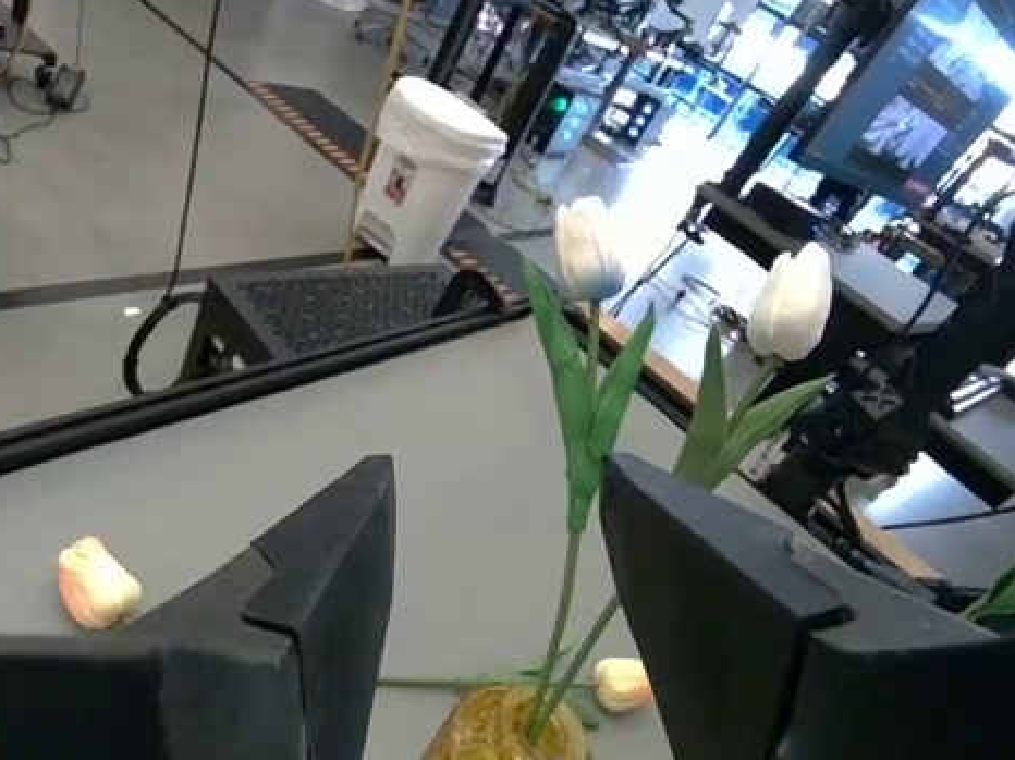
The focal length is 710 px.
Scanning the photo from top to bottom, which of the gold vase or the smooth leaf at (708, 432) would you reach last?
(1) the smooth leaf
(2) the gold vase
(2)
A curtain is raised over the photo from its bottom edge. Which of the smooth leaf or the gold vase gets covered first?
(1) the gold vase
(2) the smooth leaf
(1)
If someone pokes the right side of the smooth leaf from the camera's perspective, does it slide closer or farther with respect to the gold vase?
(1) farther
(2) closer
(2)
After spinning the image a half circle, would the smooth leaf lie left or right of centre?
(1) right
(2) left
(2)
